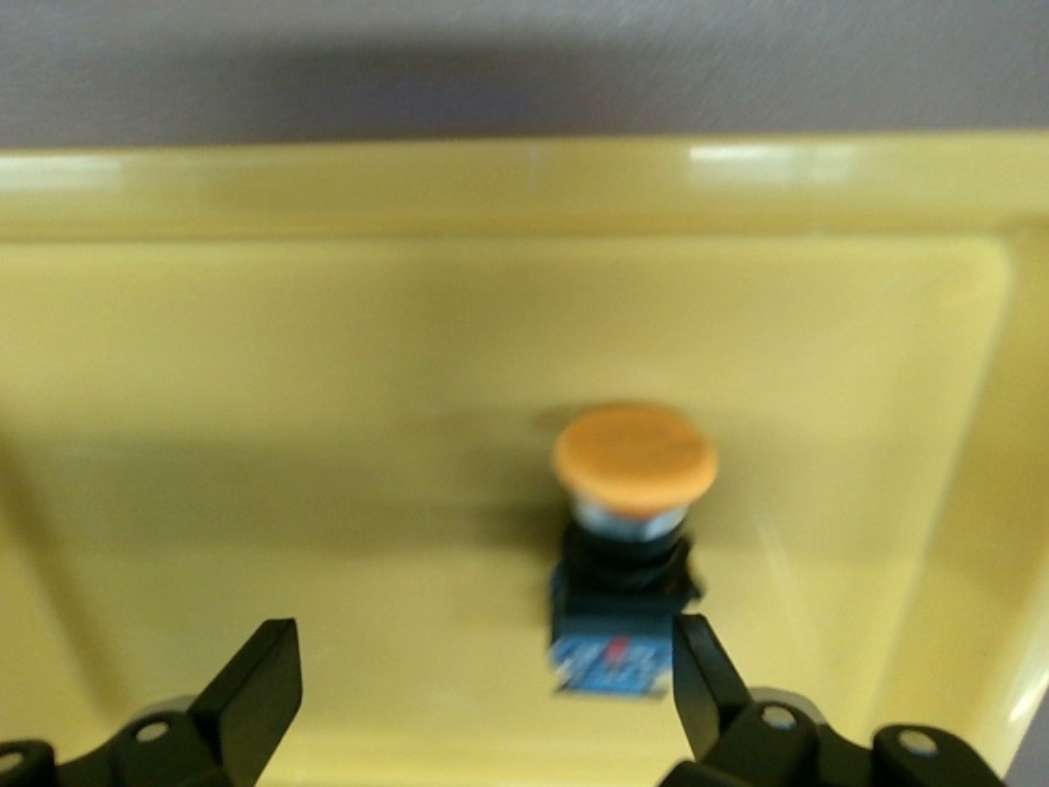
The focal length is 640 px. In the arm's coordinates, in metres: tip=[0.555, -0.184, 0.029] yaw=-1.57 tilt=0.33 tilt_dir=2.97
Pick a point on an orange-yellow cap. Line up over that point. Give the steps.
Orange-yellow cap: at (633, 492)
Going straight down, the gripper lands at: (497, 546)
Gap right in the image ~ 0.035 m
Gap up in the image ~ 0.041 m
Image right, in the arm's axes = (cos(yaw), sin(yaw)) = (cos(-1.57), sin(-1.57)) = (0.001, -1.000)
Image up, in the arm's axes = (-sin(yaw), cos(yaw)) = (1.000, 0.001)
Move = gap right * image right + gap up * image up = 0.035 * (0.001, -1.000) + 0.041 * (1.000, 0.001) = (0.041, -0.035) m
New position = tip + move = (0.555, -0.184) + (0.041, -0.035) = (0.596, -0.219) m
Distance to move = sqrt(0.041**2 + (-0.035)**2) = 0.054 m
Lined up before the move (within 0.02 m)? 0.054 >= 0.02, so no
